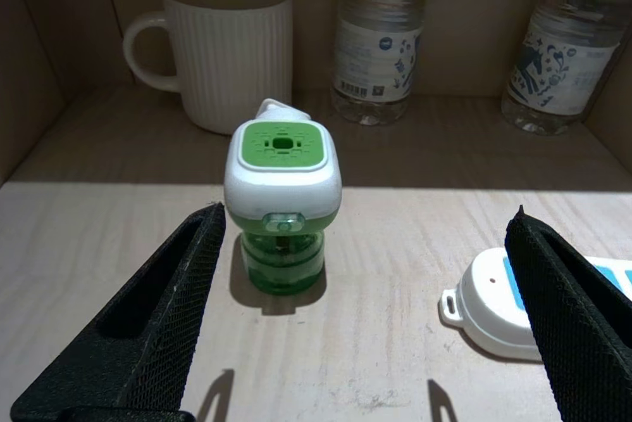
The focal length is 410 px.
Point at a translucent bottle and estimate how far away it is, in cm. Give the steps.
Location: (379, 32)
Opposite edges: (335, 57), (416, 64)
Apparent size = sqrt((416 - 335)^2 + (64 - 57)^2) = 81 px
Actual size ≈ 6.4 cm
Distance from the camera = focal length * actual size / apparent size = 410 * 6.4 / 81 = 32.4 cm
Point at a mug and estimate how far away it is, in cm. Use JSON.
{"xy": [233, 43], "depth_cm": 27.6}
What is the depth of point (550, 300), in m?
0.097
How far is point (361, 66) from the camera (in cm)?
31.6
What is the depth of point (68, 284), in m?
0.217
